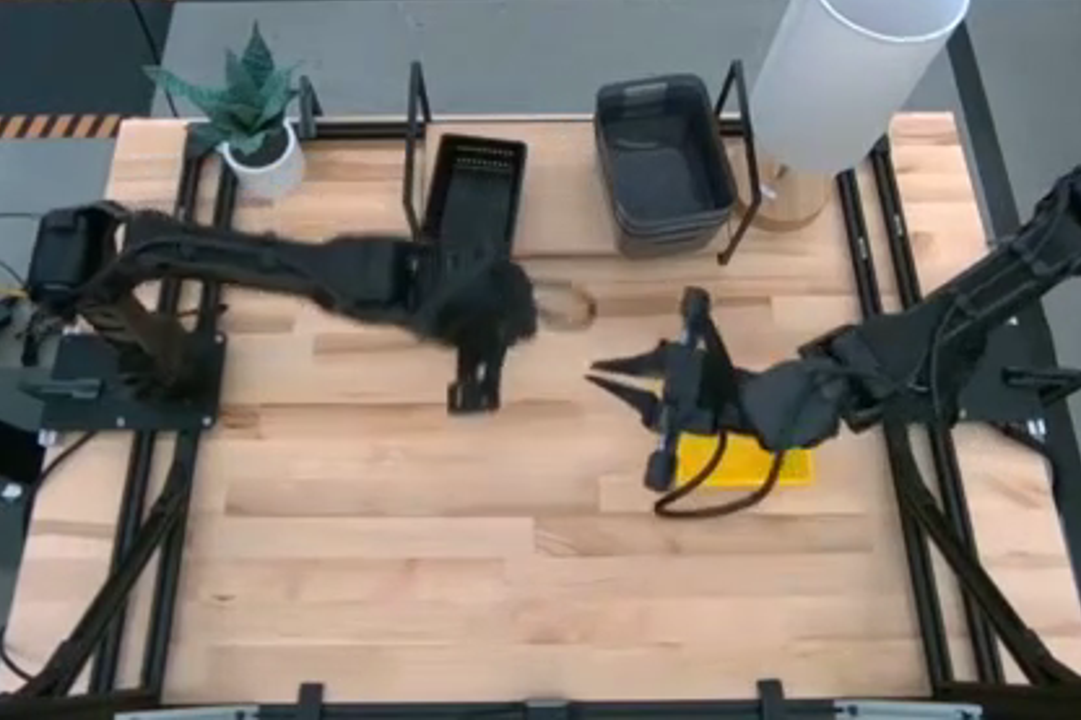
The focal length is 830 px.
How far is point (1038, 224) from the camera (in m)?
0.660
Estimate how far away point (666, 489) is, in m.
0.689
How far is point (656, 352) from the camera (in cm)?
73.2
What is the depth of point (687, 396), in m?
0.655
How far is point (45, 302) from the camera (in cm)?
67.8
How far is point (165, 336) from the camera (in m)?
0.903
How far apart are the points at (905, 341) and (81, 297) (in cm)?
67.0
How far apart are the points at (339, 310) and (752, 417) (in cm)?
36.4
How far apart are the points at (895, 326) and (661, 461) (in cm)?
22.3
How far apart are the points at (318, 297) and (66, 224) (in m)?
0.212
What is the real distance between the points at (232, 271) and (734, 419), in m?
0.431
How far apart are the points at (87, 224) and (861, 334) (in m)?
0.650
